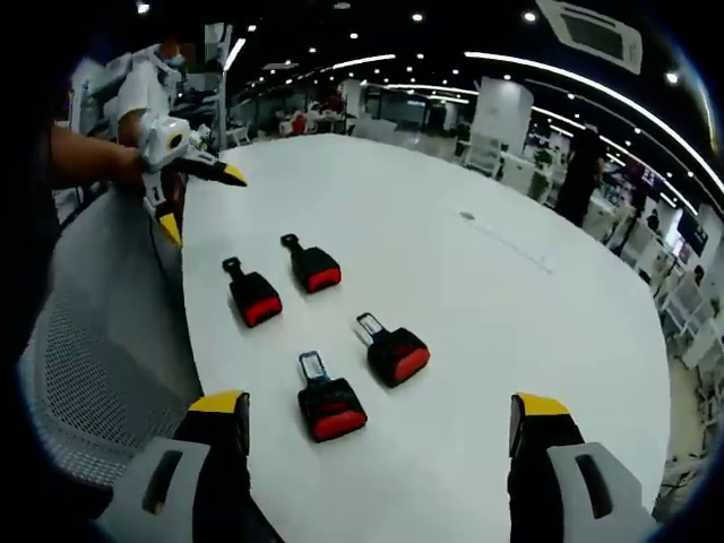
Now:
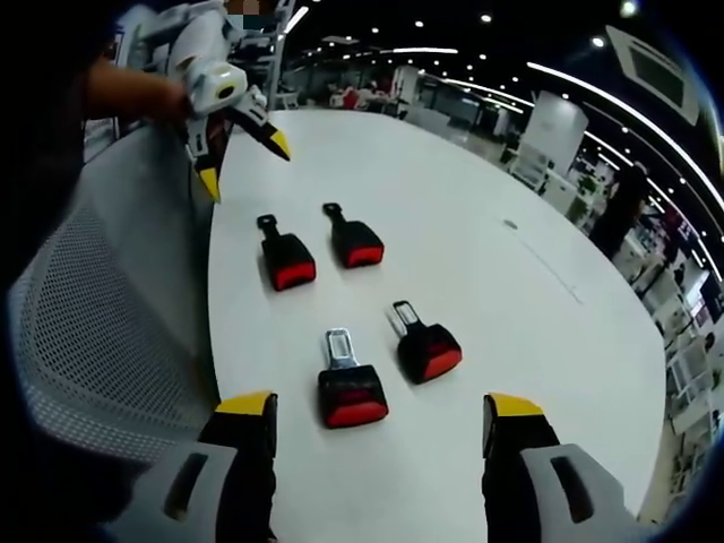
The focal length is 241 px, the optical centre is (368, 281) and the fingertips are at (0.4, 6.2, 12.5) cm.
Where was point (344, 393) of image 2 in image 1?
[323, 408]
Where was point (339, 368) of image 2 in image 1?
[315, 385]
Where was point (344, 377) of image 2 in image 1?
[320, 393]
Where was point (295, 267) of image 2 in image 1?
[263, 303]
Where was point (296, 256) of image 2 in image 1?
[262, 292]
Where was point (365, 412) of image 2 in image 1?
[346, 422]
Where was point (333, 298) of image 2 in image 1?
[301, 323]
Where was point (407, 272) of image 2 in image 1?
[368, 284]
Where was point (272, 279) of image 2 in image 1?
[243, 318]
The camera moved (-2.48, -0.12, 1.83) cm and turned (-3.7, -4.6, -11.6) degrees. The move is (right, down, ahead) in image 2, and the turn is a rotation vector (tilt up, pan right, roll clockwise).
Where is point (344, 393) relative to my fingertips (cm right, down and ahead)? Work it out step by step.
Match in image 1: (323, 408)
Lens distortion: too large to triangulate
Depth by eye ≈ 17.2 cm
Right of the camera ≈ -1.9 cm
Down from the camera ≈ 8.7 cm
From the fingertips = (right, down, depth) - fingertips = (-1.9, 8.7, 17.2) - (0.4, 6.2, 12.5) = (-2.3, 2.5, 4.7) cm
If I closed now, would that point be between the fingertips? no
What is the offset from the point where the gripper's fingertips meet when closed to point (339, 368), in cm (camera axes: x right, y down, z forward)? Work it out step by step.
Match in image 1: (315, 385)
Lens distortion: too large to triangulate
Depth by eye ≈ 19.8 cm
Right of the camera ≈ -2.5 cm
Down from the camera ≈ 7.5 cm
From the fingertips = (right, down, depth) - fingertips = (-2.5, 7.5, 19.8) - (0.4, 6.2, 12.5) = (-2.9, 1.3, 7.3) cm
If I closed now, would that point be between the fingertips? no
